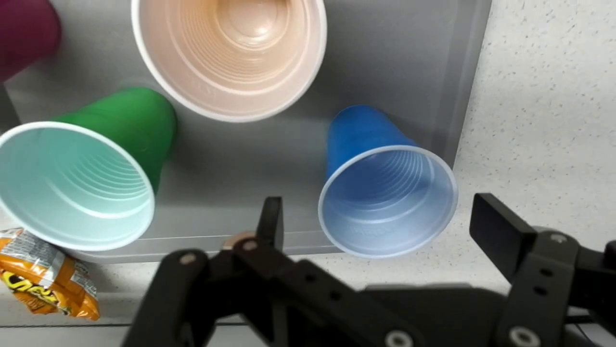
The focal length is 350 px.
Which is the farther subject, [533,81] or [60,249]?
[60,249]

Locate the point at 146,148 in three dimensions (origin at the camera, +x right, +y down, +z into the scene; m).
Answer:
(-0.106, -0.013, 0.226)

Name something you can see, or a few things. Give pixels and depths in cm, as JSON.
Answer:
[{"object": "orange snack packet", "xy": [48, 274], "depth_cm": 33.5}]

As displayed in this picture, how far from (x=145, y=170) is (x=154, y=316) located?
0.144m

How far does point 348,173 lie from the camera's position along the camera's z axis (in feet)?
1.020

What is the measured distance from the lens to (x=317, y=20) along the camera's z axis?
0.175 m

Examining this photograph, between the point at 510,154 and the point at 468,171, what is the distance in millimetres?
45

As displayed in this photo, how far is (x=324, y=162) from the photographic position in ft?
1.148

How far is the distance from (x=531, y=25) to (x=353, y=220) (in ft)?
0.731

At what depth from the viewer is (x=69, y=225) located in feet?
0.790

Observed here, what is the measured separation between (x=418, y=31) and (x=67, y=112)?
1.016ft

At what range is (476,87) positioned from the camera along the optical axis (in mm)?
323

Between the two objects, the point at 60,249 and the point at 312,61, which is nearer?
the point at 312,61

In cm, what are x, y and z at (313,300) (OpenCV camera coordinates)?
(0.1, 3.0, 8.2)

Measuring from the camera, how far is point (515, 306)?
7.8 centimetres

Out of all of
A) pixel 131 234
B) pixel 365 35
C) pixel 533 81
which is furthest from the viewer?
pixel 533 81

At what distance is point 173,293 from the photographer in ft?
0.299

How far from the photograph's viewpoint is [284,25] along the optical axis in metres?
0.278
